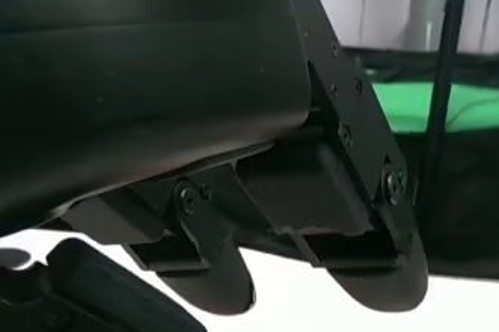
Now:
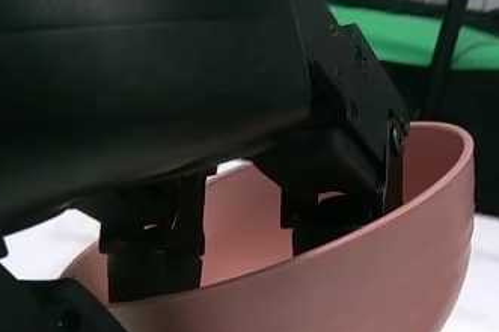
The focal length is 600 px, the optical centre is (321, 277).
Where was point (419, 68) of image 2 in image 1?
[418, 136]
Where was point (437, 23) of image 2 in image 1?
[430, 86]
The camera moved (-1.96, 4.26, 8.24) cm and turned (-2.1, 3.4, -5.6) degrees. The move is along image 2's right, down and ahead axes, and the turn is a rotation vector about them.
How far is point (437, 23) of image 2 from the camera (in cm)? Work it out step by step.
In image 1: (430, 86)
Lens distortion: small
With the camera's turn undone = (430, 86) rotated by (2.1, -3.4, 5.6) degrees = (414, 73)
Parallax in y = 73 - 23 = 50 px
Pixels from centre = 73 - 277 = -204 px
Depth = (focal length · move down - pixels from centre · move ahead) / parallax = (600 · 4.26 - (-204) · 8.24) / 50 = (2556 - (-1680.96)) / 50 = 4236.96 / 50 = 84.7 cm
